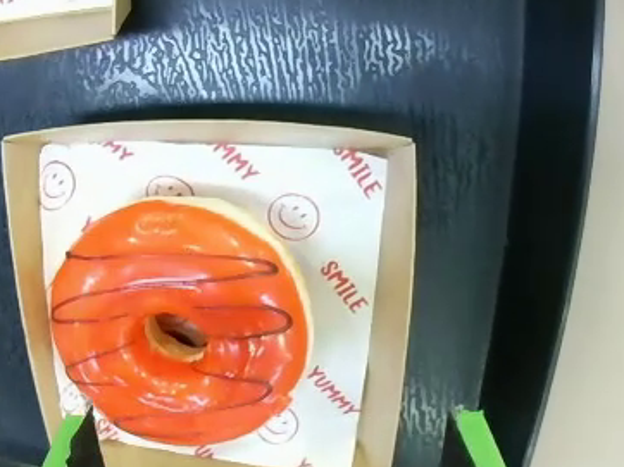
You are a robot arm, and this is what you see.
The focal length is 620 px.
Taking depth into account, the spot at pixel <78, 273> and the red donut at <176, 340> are 1.6 in apart.
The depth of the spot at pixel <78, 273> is 7.7 in.
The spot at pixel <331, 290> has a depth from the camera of 8.7 in.
